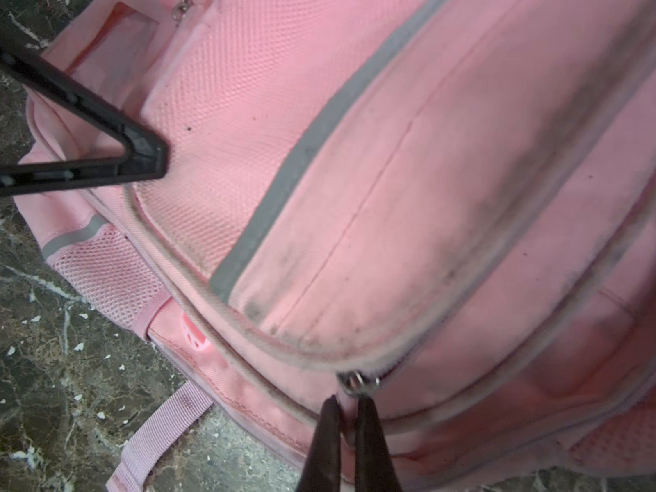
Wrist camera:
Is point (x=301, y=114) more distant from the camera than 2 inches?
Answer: Yep
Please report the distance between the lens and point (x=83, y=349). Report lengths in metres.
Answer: 0.232 metres
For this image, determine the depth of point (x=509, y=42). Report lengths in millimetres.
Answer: 80 millimetres
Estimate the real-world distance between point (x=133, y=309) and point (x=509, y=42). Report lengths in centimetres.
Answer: 21.1 centimetres
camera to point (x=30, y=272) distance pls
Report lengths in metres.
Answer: 0.265 metres
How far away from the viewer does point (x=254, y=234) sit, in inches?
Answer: 3.7 inches
